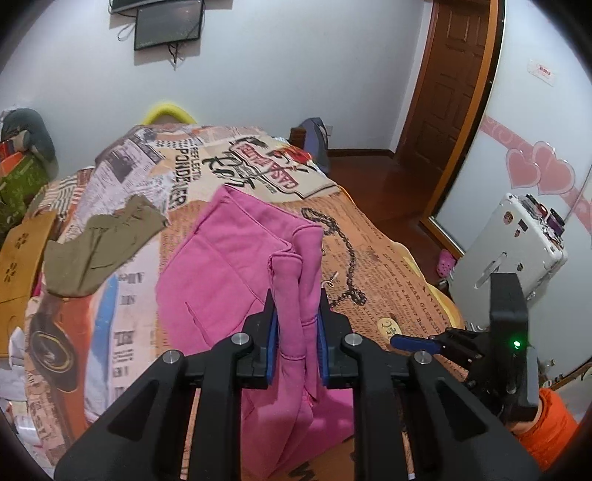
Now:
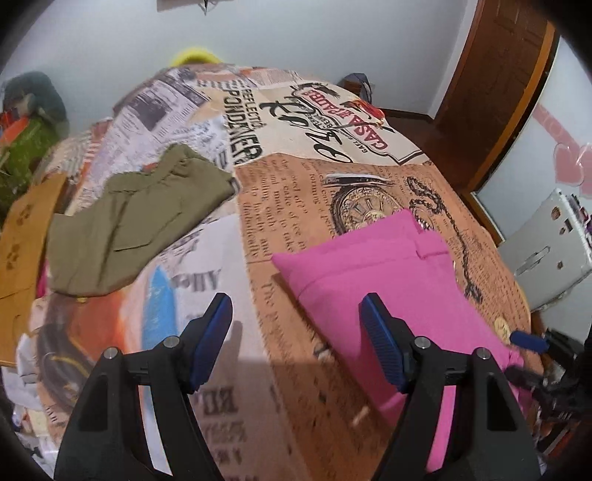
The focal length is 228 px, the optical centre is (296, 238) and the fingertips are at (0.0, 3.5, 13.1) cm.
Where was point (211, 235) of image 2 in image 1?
[143, 253]
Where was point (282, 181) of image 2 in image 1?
[190, 220]
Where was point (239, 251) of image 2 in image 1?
[157, 262]
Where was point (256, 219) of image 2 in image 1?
[170, 244]
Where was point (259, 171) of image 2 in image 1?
[180, 214]
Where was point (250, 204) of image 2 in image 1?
[167, 235]
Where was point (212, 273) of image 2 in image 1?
[139, 274]
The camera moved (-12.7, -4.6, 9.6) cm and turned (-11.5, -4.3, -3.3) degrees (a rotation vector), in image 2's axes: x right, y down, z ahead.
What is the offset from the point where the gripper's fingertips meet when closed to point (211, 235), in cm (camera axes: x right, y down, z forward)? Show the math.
Match in image 1: (143, 253)
Lens distortion: too large to triangulate
Estimated depth ≈ 19.8 cm
Right of the camera ≈ -7.8 cm
Down from the camera ≈ -0.3 cm
From the fingertips = (right, down, depth) - fingertips = (-7.8, -0.3, 19.8) - (0.0, 3.5, 13.1) = (-7.8, -3.8, 6.7) cm
Between the fingers? no
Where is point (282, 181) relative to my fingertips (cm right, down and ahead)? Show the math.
Match in image 1: (190, 220)
Lens distortion: too large to triangulate
Estimated depth ≈ 24.1 cm
Right of the camera ≈ -1.5 cm
Down from the camera ≈ -6.2 cm
From the fingertips = (right, down, depth) - fingertips = (-1.5, -6.2, 24.1) - (0.0, 3.5, 13.1) = (-1.5, -9.7, 11.0) cm
Between the fingers? no
